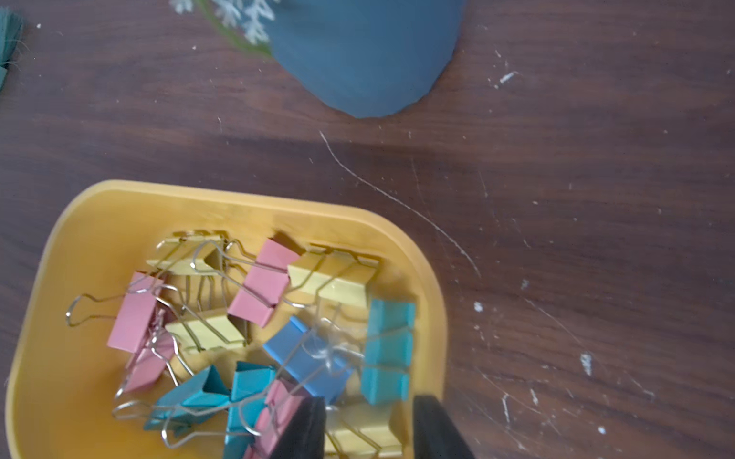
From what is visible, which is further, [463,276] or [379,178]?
[379,178]

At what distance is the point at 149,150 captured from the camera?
0.909ft

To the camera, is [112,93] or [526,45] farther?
[112,93]

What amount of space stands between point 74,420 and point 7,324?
0.170 meters

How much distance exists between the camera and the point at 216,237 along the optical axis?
0.756 feet

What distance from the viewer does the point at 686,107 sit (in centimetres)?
18.2

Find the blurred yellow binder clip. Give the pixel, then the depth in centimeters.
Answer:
(365, 433), 17.0 centimeters

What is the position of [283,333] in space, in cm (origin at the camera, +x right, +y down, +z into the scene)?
(-5.4, 6.2, 20.3)

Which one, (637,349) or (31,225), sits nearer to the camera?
(637,349)

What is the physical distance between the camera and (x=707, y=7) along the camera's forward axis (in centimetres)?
18.9

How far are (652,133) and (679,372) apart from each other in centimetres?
11.7

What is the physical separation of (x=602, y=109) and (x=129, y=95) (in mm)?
381

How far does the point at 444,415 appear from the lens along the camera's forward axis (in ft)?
0.275

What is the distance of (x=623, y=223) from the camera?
0.178m

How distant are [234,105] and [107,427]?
0.234 m

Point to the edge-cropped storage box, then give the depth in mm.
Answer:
(30, 390), 185 mm

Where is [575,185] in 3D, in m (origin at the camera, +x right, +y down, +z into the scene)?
(0.118, -0.023, 0.188)

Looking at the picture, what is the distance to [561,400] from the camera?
0.169 meters

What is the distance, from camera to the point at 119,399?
21.9 centimetres
